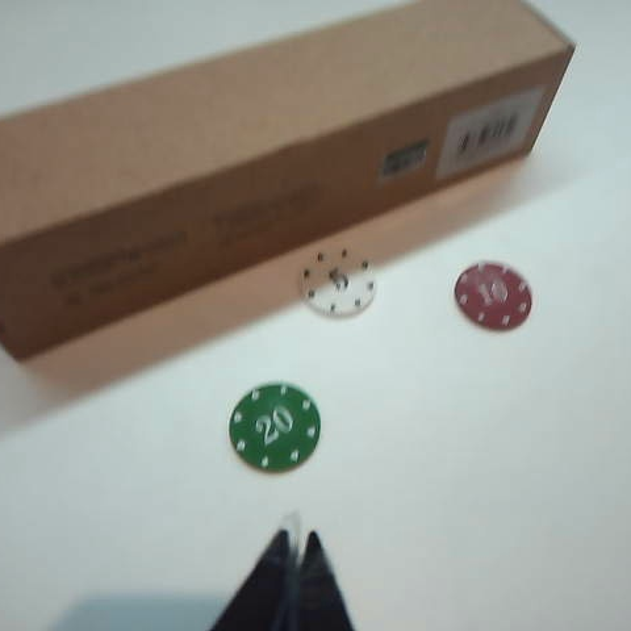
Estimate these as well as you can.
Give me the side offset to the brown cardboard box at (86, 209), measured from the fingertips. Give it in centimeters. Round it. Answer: left 9 cm
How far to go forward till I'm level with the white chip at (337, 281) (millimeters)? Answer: ~201 mm
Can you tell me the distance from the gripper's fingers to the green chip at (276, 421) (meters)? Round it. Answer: ~0.16 m
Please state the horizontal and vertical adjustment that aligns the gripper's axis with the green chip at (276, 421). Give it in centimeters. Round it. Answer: left 2 cm / down 8 cm
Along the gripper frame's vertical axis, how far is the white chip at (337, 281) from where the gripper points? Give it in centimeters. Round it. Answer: down 5 cm
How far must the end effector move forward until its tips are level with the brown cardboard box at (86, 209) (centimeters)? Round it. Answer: ~15 cm
